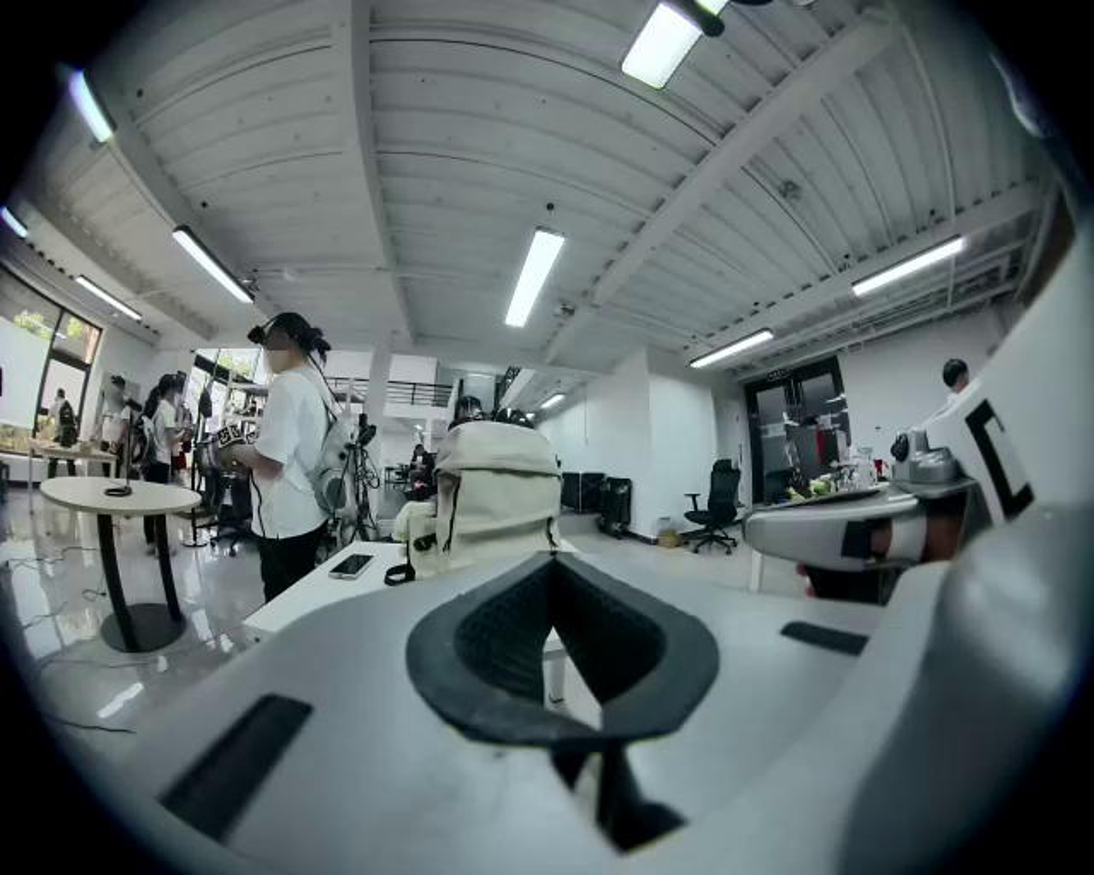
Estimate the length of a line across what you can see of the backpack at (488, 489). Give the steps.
Actual span ~ 37.2 cm
Opposite edges: (405, 506), (559, 476)
Span in the image = sqrt((559 - 405)**2 + (506 - 476)**2) = 157 px
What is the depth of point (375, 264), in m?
1.757
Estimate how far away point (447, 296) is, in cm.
258.5
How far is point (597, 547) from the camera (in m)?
3.107
